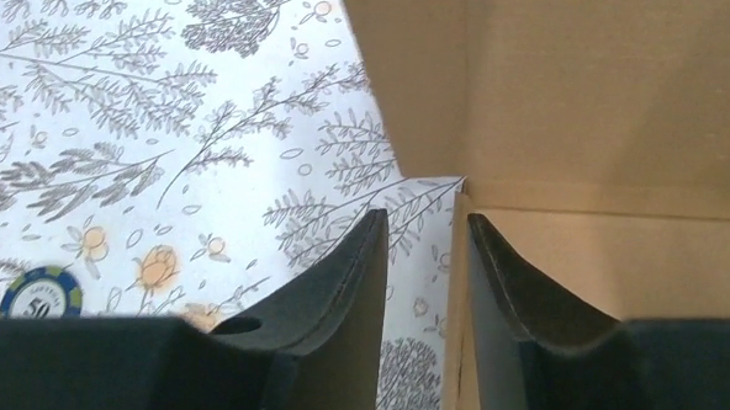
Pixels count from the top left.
Coming at the blue poker chip at (45,293) from the side opposite the gripper: is that from the left or right in the image?

left

Suppose the right side of the image were blacked out. Would the part of the box at (659,47) be hidden?

yes

Moving sideways, through which edge could the box at (659,47) leave the frame only after the longer trip: left or right?

left

If the left side of the image is trimmed away right up to the gripper, is the blue poker chip at (45,293) removed?

yes

